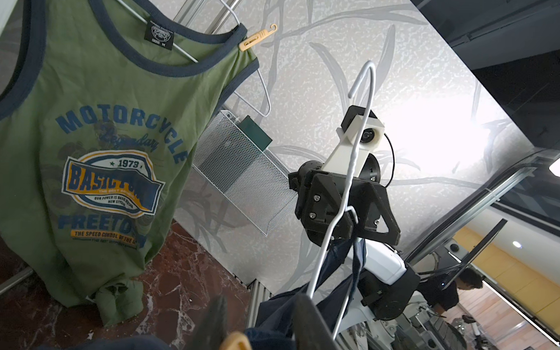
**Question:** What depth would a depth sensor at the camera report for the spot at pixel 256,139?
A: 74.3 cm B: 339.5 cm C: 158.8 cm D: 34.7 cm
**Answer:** A: 74.3 cm

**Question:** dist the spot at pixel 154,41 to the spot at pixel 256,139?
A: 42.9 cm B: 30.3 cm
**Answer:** A: 42.9 cm

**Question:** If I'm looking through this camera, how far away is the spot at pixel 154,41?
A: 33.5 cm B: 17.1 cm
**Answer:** A: 33.5 cm

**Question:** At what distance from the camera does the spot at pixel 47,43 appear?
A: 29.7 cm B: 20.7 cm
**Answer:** A: 29.7 cm

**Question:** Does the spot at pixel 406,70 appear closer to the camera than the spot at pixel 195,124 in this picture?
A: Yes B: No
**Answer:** B: No

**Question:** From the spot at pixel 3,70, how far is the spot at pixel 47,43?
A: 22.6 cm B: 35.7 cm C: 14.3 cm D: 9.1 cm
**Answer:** A: 22.6 cm

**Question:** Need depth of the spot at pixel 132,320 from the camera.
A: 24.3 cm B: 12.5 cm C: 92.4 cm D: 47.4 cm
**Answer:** D: 47.4 cm

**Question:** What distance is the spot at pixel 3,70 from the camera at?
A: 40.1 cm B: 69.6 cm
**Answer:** A: 40.1 cm

